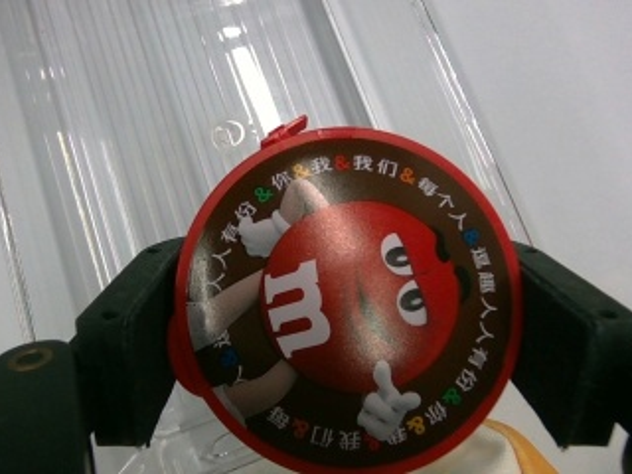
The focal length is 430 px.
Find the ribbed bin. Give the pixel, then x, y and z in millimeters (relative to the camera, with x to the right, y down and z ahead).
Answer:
(178, 127), at (-69, -55, 213)

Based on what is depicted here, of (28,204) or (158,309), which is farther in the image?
(28,204)

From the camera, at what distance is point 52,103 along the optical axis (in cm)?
20.8

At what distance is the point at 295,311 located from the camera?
0.266 feet

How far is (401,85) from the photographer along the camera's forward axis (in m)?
0.23

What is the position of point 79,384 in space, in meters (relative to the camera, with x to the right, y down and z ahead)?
(-0.035, 0.022, 0.062)

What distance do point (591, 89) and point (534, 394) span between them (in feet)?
0.75

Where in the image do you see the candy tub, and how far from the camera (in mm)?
(346,313), 81 mm

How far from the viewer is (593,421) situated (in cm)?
7.3

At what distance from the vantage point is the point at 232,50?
0.737 ft

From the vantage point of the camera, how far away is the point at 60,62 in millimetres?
212

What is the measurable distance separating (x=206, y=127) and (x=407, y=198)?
15.7 cm

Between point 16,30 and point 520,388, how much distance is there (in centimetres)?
26.9

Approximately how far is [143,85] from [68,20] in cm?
5.4

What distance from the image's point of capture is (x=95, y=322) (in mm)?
64

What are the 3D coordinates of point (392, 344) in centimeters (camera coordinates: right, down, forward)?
(1.4, 2.0, 8.2)

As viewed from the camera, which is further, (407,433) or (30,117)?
(30,117)

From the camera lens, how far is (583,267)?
22.4 centimetres
